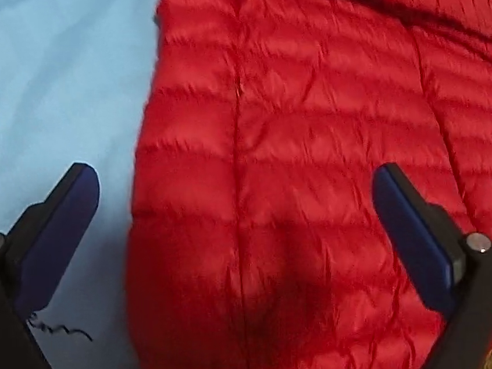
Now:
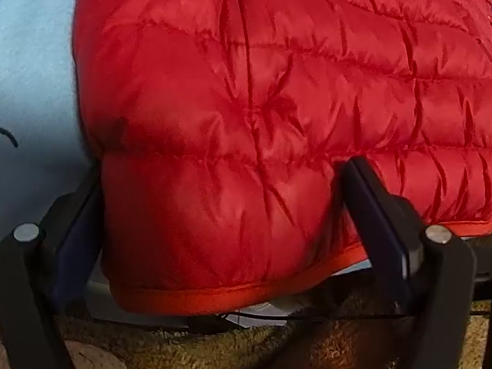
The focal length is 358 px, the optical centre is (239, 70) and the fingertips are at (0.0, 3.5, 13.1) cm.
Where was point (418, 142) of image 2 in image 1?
[394, 327]
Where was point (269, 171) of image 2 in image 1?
out of view
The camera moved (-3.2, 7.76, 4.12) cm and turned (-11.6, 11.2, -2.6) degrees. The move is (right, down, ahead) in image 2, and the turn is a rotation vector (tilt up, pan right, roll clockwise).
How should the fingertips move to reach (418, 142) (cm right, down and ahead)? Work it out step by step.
Match in image 1: (394, 327)
Lens distortion: too large to triangulate
Depth by eye ≈ 13.4 cm
Right of the camera ≈ 7.5 cm
Down from the camera ≈ 3.0 cm
From the fingertips = (right, down, depth) − fingertips = (7.5, 3.0, 13.4) − (0.0, 3.5, 13.1) = (7.5, -0.5, 0.3) cm
Between the fingers? no
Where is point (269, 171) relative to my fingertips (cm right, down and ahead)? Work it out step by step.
Match in image 1: out of view, so can't triangulate
Depth by eye ≈ 9.4 cm
Right of the camera = (x − centre x) × depth ÷ focal length = (269 − 239) × 9.4 ÷ 358 = 0.8 cm
Down from the camera = (y − centre y) × depth ÷ focal length = (171 − 70) × 9.4 ÷ 358 = 2.7 cm
From the fingertips = (right, down, depth) − fingertips = (0.8, 2.7, 9.4) − (0.0, 3.5, 13.1) = (0.8, -0.8, -3.7) cm
Between the fingers? maybe
